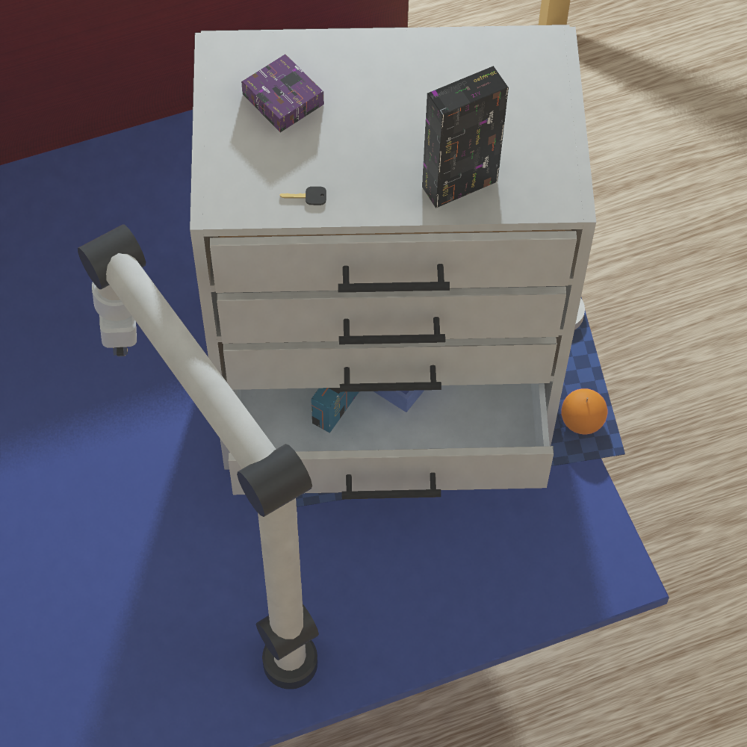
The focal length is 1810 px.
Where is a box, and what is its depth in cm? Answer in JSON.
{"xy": [282, 93], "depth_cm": 221.8}
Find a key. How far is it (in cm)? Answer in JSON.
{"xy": [310, 196], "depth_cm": 217.1}
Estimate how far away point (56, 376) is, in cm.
278.5
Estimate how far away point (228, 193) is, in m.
2.176
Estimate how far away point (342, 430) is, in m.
2.579
